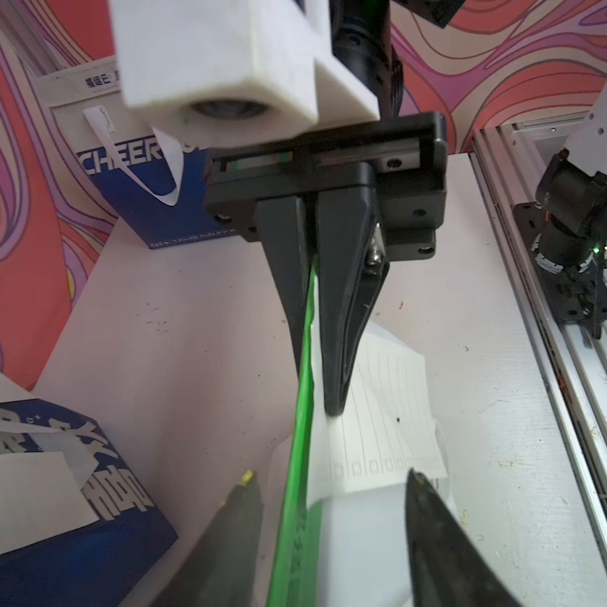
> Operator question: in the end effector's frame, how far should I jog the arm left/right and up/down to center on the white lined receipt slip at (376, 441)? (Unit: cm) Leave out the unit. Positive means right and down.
(2.0, 3.1)
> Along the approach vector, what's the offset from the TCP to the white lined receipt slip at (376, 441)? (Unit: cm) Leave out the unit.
4.3
